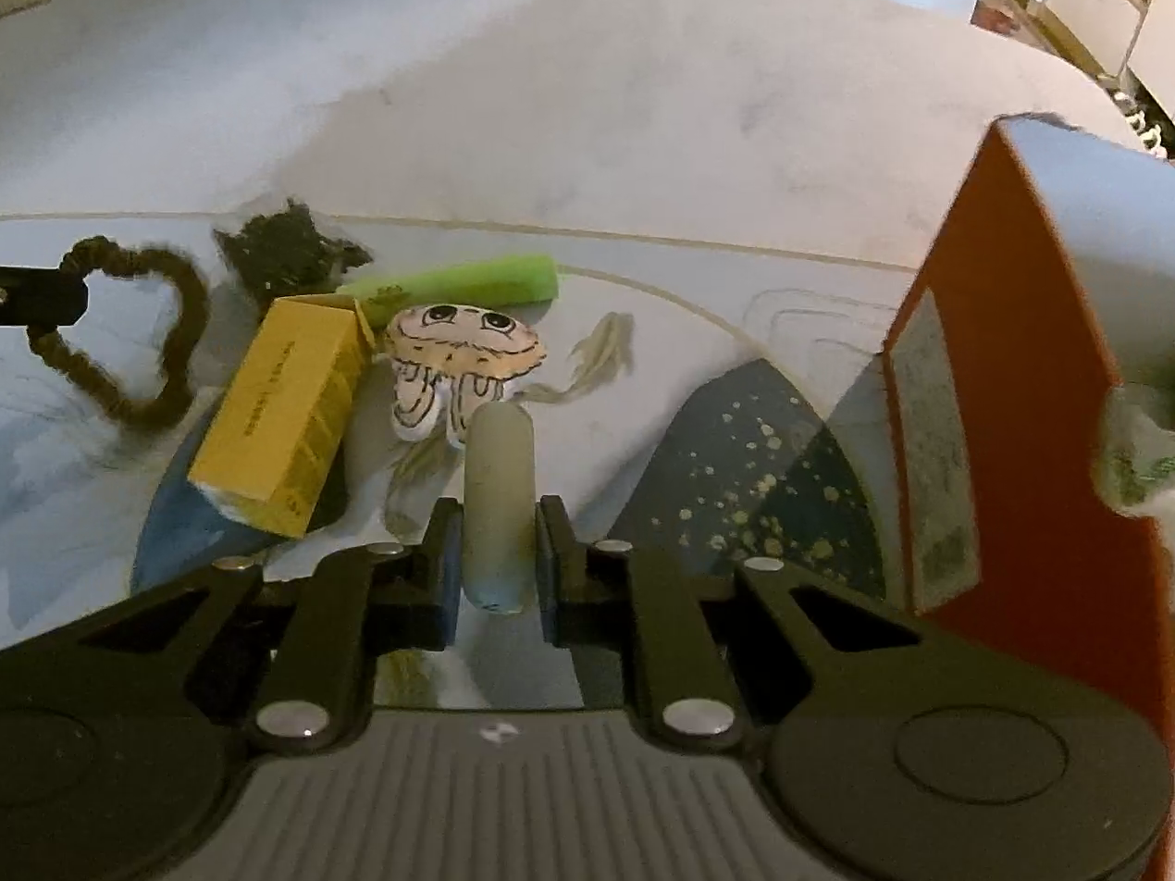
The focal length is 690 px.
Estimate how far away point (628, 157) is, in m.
0.296
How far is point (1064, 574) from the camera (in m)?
0.101
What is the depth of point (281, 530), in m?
0.199
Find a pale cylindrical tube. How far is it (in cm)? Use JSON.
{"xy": [500, 502], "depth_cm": 12.0}
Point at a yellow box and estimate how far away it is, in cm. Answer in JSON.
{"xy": [287, 418], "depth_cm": 19.5}
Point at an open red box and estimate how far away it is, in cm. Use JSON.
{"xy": [1013, 400], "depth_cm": 13.3}
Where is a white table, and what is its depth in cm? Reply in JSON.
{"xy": [504, 85], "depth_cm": 33.9}
